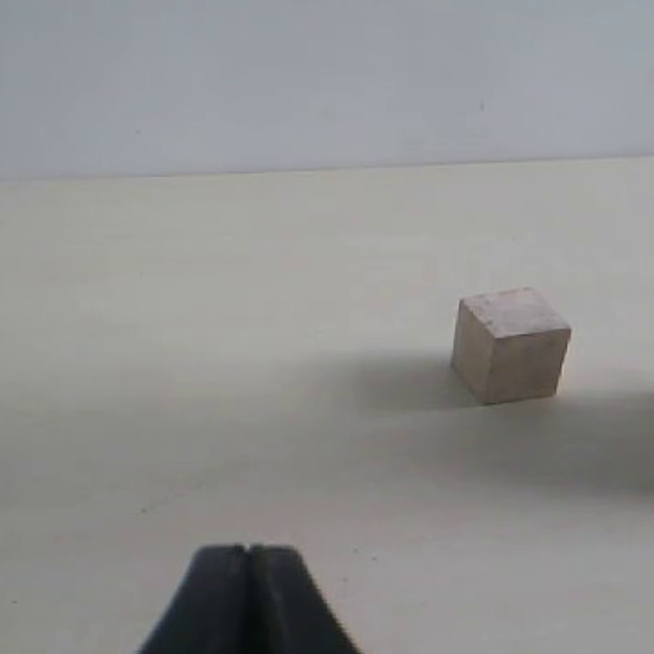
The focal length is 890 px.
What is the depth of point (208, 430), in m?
0.42
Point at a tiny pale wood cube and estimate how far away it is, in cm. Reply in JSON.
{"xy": [512, 338], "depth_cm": 41.6}
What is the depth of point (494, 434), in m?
0.42
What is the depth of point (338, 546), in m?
0.36
